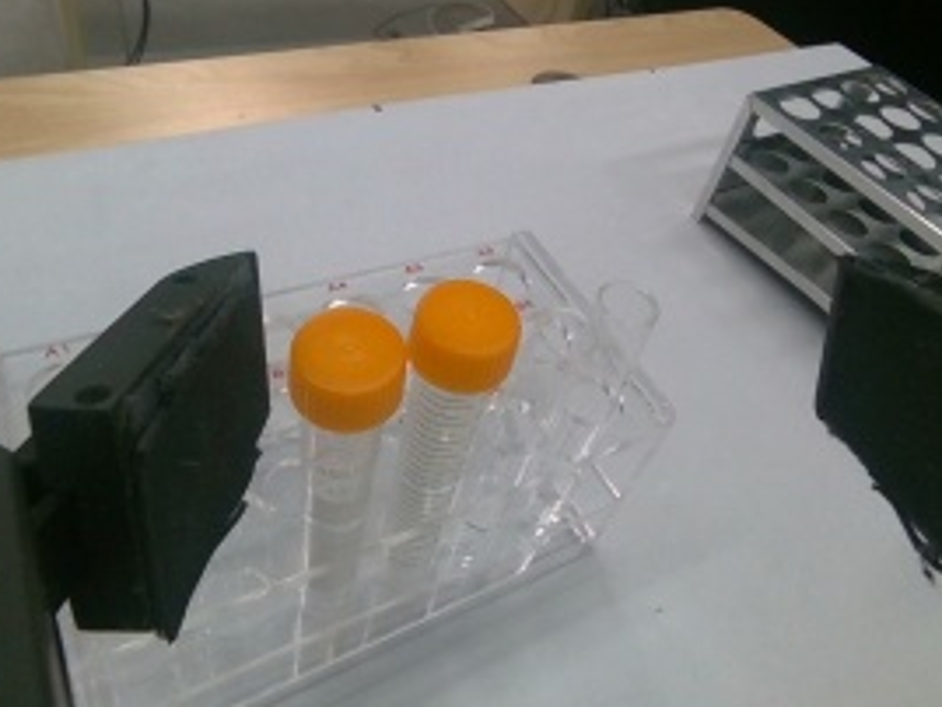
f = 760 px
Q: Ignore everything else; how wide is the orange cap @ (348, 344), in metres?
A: Approximately 0.019 metres.
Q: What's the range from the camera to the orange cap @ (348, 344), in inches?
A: Approximately 5.3 inches.
